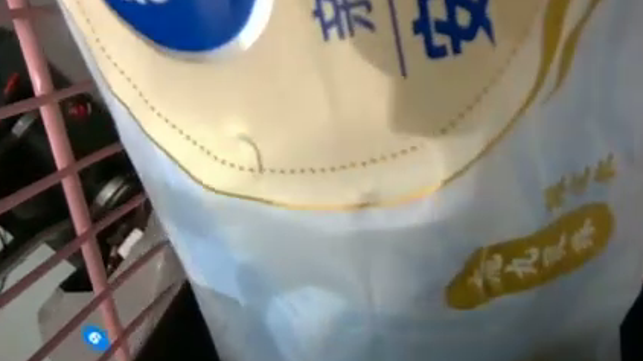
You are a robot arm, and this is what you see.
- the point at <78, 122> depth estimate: 0.66 metres
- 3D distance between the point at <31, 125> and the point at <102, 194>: 0.13 metres
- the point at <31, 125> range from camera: 0.73 metres
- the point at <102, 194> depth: 0.74 metres
